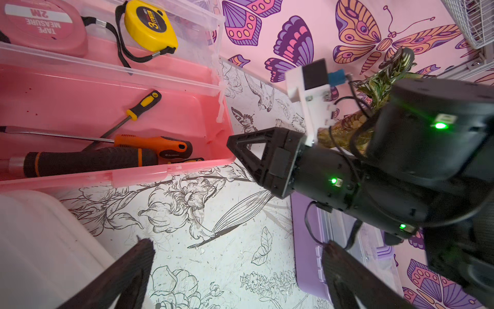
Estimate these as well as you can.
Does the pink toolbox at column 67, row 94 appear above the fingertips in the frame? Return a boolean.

True.

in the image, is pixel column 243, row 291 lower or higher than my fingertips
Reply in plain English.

In the image, pixel column 243, row 291 appears lower than the fingertips.

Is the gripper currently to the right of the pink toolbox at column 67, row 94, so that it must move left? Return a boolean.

true

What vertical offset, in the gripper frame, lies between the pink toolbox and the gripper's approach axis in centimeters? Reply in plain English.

You need 4.8 cm up.

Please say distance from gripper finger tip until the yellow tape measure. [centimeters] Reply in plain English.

Around 25.1 cm to the yellow tape measure.

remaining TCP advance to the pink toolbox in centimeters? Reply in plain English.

About 16.7 cm along the axis.

